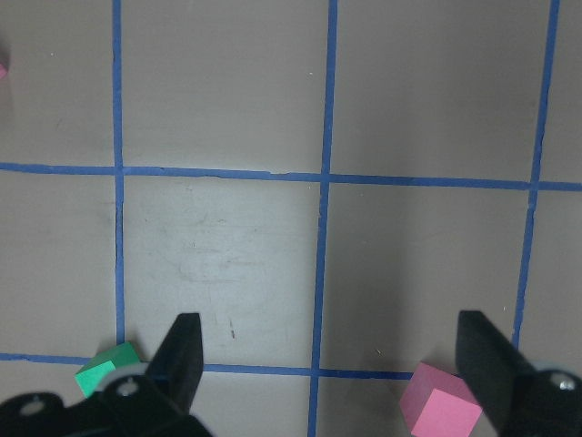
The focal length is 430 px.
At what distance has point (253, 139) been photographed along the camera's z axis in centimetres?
48.4

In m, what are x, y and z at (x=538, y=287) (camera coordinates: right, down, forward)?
(0.284, 0.083, 0.502)

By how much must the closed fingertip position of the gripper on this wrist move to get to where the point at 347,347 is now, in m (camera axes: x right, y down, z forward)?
(0.049, 0.119, 0.357)

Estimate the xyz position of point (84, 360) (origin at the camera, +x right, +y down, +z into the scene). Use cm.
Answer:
(-26.5, 17.8, 52.5)

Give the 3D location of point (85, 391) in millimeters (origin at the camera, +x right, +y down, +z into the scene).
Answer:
(-241, 198, 481)

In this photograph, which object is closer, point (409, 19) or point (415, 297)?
point (409, 19)

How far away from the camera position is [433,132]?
0.48 metres

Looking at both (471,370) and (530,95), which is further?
(530,95)

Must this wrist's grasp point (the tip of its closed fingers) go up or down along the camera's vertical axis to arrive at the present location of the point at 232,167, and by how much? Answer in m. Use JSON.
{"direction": "up", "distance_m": 0.096}

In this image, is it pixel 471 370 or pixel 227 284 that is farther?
pixel 227 284

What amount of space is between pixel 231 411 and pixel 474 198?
39.1 centimetres

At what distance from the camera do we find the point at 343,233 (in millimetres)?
497

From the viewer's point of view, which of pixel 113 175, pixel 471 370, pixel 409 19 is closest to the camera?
pixel 471 370

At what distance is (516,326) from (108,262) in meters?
0.49

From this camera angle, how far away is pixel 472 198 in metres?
0.49

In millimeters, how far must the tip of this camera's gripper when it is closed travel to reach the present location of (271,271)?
350

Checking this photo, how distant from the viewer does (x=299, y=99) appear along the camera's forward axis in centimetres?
47.7

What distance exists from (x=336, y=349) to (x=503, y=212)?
0.831 feet

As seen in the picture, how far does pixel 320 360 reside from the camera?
1.705 ft

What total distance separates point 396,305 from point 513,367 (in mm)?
411

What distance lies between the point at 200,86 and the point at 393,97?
216 millimetres

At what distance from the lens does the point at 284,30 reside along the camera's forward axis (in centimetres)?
46.7

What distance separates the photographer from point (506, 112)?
1.557 feet

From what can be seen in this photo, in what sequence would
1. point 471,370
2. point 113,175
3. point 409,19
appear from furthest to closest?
point 113,175, point 409,19, point 471,370

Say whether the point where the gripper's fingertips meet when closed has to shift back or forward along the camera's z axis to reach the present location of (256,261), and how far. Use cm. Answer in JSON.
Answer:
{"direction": "forward", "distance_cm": 34.5}

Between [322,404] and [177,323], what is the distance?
17.58 inches

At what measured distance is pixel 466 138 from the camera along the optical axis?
479mm
